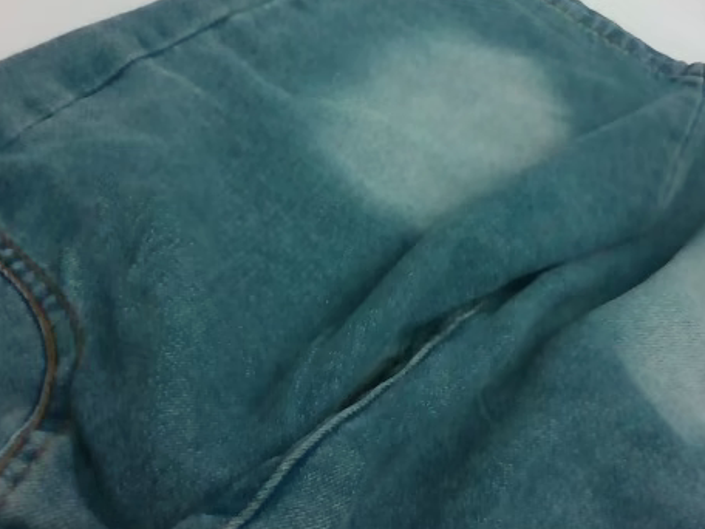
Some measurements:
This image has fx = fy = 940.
1. Estimate, in the real 3D scene, the distance from the spot at pixel <82, 217> to the spot at pixel <87, 161>. Answer in cm.
2.5 centimeters
2. Estimate, in the real 3D scene, the distance from the spot at pixel <192, 302> to the spot at pixel <42, 153>. Answer in cm.
7.3 centimeters
3. Estimate, in the real 3D scene, the distance from the spot at pixel <535, 444> to the spot at pixel <396, 495>. Answer in cm.
5.4 centimeters
4. Let me know the depth of the spot at pixel <535, 444>. Answer in cm.
28.9 centimeters
5. Quick one: the spot at pixel <42, 153> or the spot at pixel <668, 105>, which is farther out from the camera?
The spot at pixel <668, 105>
6. I want to know how far the spot at pixel <396, 495> is from the camera. Answer in cm.
25.7 centimeters
7. How far does the camera sit from the spot at pixel <192, 302> in cm?
27.9 centimeters
